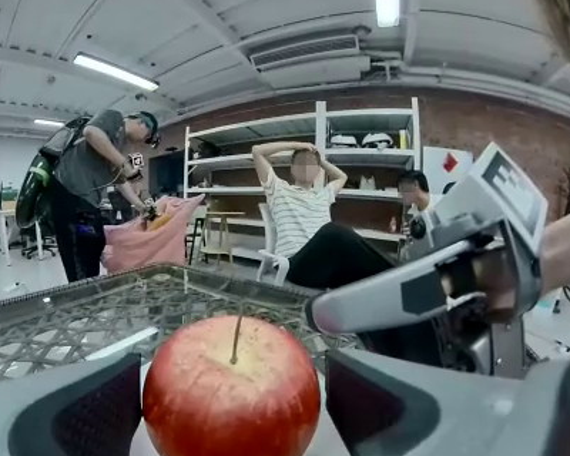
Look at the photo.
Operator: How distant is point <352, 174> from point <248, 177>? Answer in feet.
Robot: 5.2ft
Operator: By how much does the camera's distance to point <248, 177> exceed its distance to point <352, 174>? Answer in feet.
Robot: 1.7ft
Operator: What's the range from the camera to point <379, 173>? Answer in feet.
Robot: 9.1ft
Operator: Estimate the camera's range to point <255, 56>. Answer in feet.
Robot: 7.8ft
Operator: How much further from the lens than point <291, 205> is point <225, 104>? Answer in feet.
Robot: 7.2ft
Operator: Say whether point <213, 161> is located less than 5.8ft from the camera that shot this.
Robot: no
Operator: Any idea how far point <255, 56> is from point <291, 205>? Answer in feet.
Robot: 7.8ft
